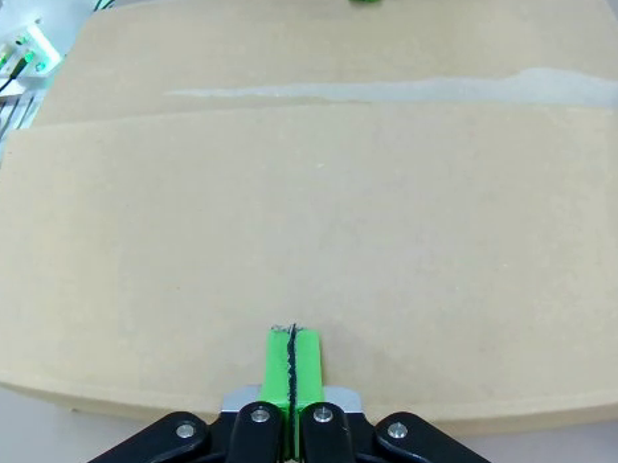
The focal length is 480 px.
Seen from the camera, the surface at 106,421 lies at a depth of 0.258 m.
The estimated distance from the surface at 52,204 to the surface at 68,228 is 0.016 m.
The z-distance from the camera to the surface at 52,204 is 0.181 m.
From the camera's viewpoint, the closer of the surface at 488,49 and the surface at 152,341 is the surface at 152,341.
